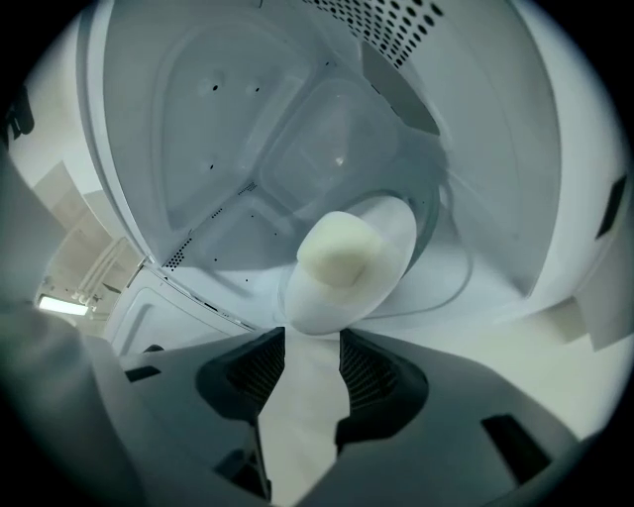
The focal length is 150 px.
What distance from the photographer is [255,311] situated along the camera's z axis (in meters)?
0.226

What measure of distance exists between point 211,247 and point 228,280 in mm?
61

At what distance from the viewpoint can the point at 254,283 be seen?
242mm

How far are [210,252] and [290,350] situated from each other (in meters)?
0.202

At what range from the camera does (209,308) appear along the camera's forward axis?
185 millimetres

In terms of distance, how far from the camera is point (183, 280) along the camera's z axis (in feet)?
0.557

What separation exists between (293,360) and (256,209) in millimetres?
289

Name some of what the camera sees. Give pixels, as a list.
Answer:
- glass turntable [451,288]
- pale round bun [341,248]
- white plate [397,223]

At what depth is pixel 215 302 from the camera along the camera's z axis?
193 mm

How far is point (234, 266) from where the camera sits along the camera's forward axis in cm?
22.9

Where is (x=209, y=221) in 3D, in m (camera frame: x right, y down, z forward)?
(-0.185, -0.053, 0.221)

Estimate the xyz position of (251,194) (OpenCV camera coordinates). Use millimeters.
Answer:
(-143, -124, 294)

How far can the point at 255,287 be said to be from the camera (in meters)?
0.241

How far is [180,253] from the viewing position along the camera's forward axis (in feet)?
0.575

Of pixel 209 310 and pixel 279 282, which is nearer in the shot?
pixel 209 310

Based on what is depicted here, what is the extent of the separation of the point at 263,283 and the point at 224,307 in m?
0.076

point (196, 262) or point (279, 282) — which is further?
point (279, 282)

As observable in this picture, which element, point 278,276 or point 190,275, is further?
point 278,276
